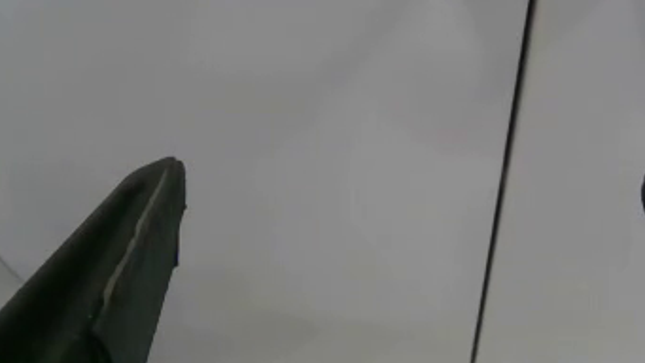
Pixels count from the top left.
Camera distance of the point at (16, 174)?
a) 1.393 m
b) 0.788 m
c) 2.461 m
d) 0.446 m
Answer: d
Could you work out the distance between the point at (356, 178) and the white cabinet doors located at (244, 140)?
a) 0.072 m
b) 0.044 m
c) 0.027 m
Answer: a
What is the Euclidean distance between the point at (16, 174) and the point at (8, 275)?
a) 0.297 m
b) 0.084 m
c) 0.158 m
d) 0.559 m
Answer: c
